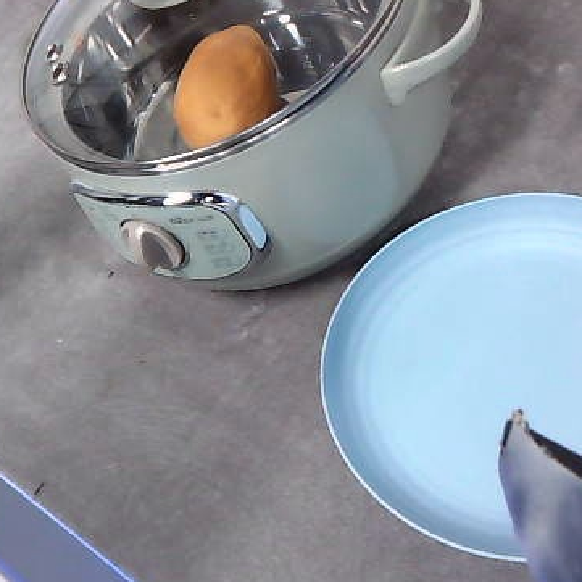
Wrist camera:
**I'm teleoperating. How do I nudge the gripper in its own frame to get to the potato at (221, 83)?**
left by 0.016 meters; up by 0.036 meters; forward by 0.336 meters

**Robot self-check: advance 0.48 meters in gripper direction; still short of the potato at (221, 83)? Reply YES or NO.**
NO

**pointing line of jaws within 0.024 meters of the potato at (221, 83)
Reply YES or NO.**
NO

